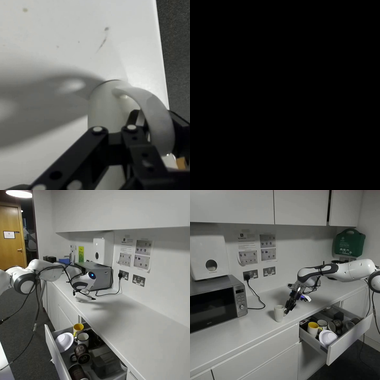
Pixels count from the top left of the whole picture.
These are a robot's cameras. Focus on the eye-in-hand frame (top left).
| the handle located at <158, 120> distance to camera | 14.2 cm |
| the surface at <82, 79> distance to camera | 19.5 cm |
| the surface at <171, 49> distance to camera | 171.7 cm |
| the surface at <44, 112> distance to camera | 22.1 cm |
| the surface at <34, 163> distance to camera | 32.6 cm |
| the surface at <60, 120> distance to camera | 24.3 cm |
